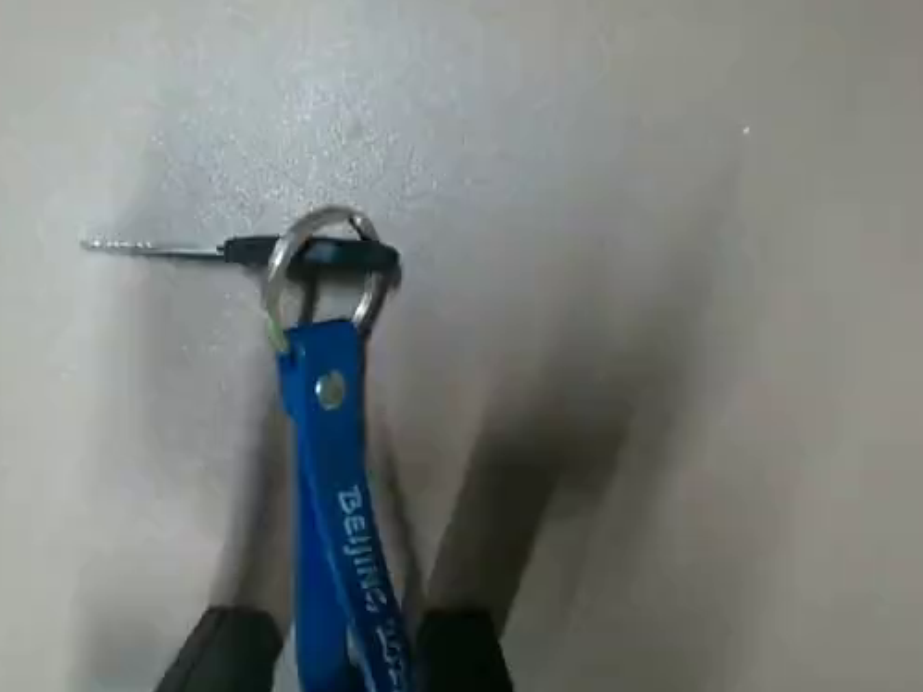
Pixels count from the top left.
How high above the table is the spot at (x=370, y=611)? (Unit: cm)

1.7

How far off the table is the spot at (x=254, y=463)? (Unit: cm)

0.0

